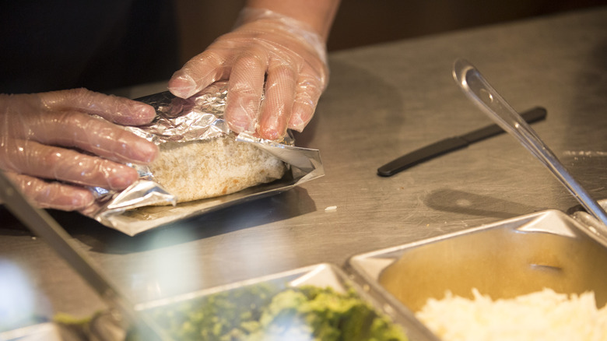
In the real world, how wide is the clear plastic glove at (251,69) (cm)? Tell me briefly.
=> The clear plastic glove at (251,69): about 11.3 centimetres.
